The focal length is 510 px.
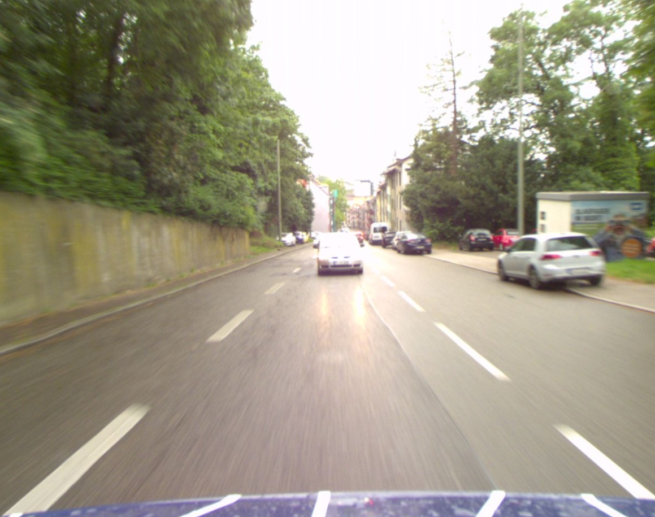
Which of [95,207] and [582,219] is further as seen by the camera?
[582,219]

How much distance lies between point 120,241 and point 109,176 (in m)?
1.82

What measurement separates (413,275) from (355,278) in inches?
94.8

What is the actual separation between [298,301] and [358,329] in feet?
13.3

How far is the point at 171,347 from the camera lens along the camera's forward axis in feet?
26.2

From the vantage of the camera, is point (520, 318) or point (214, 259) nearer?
point (520, 318)

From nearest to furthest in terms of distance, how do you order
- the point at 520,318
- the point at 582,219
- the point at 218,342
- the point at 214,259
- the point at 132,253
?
the point at 218,342, the point at 520,318, the point at 132,253, the point at 582,219, the point at 214,259

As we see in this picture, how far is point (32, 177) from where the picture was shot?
10.0 metres

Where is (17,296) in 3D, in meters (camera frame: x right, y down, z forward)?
(-5.82, 0.71, 9.68)

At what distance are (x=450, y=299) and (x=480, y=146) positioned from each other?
30.7 m

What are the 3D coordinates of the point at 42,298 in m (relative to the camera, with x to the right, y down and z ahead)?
(-5.81, 0.81, 10.50)

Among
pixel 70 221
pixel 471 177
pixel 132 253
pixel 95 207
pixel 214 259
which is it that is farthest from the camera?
pixel 471 177

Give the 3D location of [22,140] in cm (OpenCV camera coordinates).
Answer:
(-530, -204, 882)

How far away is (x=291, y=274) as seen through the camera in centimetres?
2027

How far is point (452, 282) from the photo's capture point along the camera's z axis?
17.1 meters

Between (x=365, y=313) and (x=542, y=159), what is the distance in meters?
36.3

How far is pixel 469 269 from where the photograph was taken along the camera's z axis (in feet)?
74.4

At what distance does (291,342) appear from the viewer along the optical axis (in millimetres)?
7999

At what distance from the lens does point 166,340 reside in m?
8.62

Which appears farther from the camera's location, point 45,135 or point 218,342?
point 45,135

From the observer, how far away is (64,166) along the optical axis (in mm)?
11100

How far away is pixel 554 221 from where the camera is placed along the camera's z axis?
70.2 feet

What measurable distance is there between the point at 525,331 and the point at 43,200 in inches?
384
